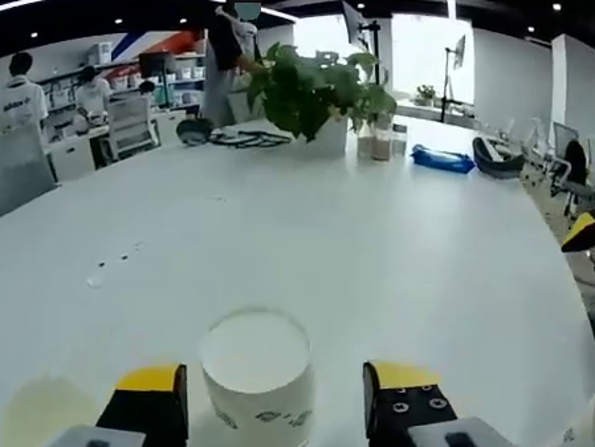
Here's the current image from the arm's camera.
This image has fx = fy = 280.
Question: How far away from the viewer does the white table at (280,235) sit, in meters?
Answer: Close to 0.371 m.

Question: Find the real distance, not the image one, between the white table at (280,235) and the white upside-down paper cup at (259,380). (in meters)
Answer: About 0.272 m.

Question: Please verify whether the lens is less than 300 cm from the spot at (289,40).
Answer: nope

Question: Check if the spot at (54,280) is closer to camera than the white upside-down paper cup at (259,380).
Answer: nope

